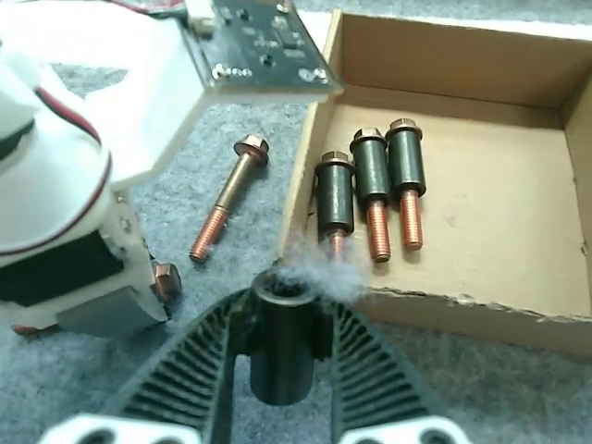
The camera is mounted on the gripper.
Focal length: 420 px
How far is the cardboard box at 462,304 away from the black sleeve at 283,342? No need to be exact. Reply in plain English.
=> They're about 7cm apart.
Straight-line distance, pixel 55,290 to pixel 270,204? No need to be exact. Reply in plain English.
=> It comes to 12cm.
How far off is the cardboard box at 462,304 from whoever took this picture? No need to be exact. Reply in plain English.
=> The depth is 15cm.
Which lies at a shorter distance from the camera: pixel 376,79 or the black sleeve at 283,342? Reply in plain English.
=> The black sleeve at 283,342 is in front.
What distance separates pixel 55,290 from the camera? No need to be exact. Reply in plain English.
=> Somewhere near 13cm.
the depth at pixel 277,333? No need to be exact. Reply in plain English.
=> I'd say 11cm.
Guess how far pixel 171,217 is from the lens. No need to be exact. Reply in plain English.
=> Pixel 171,217 sits about 22cm away.
please estimate depth for pixel 110,75
No need to be exact. Reply in plain English.
=> Estimated at 27cm.
